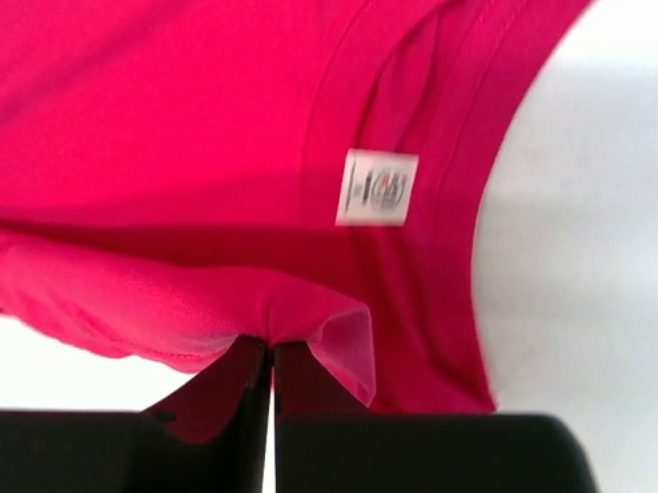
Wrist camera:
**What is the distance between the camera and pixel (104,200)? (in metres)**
about 0.219 m

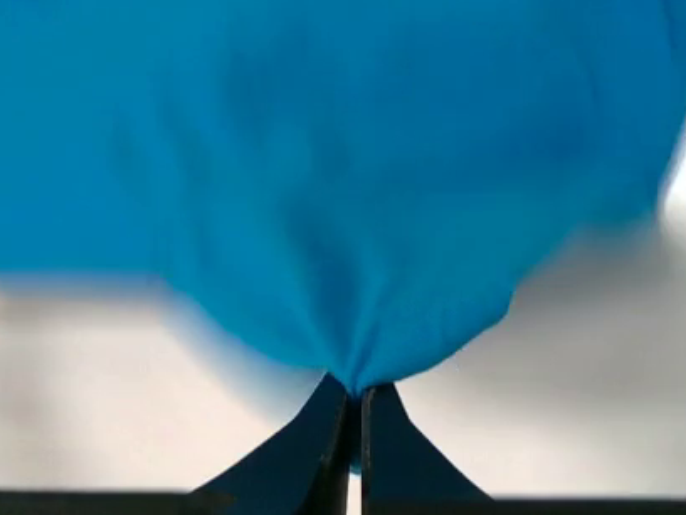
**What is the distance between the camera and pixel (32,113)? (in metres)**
about 0.390 m

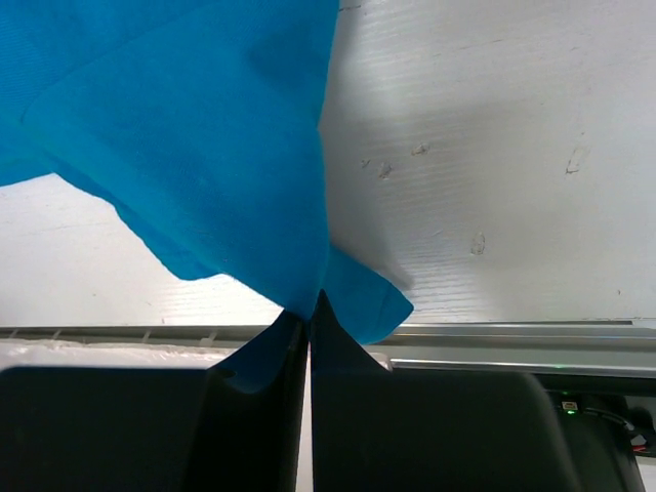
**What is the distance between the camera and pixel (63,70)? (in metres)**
about 0.135 m

